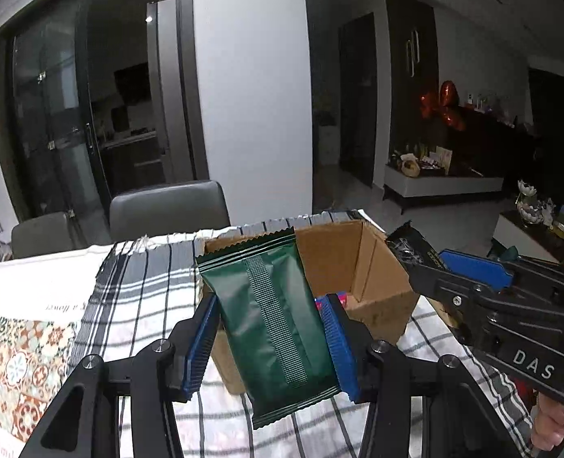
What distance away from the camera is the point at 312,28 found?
2.608m

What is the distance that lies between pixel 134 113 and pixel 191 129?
8.399 ft

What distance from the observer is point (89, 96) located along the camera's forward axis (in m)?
0.976

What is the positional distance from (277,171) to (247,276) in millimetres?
1327

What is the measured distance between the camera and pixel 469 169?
231.1 cm

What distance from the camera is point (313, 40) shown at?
2.727 meters

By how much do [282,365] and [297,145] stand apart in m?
1.353

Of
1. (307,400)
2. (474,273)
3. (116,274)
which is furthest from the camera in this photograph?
(116,274)

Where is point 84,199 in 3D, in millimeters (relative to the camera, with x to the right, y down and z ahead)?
(-1310, -205, 1275)

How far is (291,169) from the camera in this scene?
140.9 centimetres

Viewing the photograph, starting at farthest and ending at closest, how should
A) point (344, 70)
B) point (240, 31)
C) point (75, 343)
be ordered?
point (344, 70) > point (240, 31) > point (75, 343)

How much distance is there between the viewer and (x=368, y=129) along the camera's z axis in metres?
2.602

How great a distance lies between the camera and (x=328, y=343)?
98 millimetres

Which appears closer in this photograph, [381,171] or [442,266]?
[442,266]

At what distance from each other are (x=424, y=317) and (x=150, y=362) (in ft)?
1.396

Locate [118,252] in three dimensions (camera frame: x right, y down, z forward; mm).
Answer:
(-430, 60, 556)

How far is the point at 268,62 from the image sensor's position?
1.076 meters

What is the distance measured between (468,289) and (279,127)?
1310 mm

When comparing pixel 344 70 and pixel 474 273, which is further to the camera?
pixel 344 70

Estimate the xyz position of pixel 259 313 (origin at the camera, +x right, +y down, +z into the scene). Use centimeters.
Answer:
(-1.0, 3.8, 10.9)

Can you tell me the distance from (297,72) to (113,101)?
295.5cm

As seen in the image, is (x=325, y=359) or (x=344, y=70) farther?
(x=344, y=70)

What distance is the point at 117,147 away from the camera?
2.686 meters
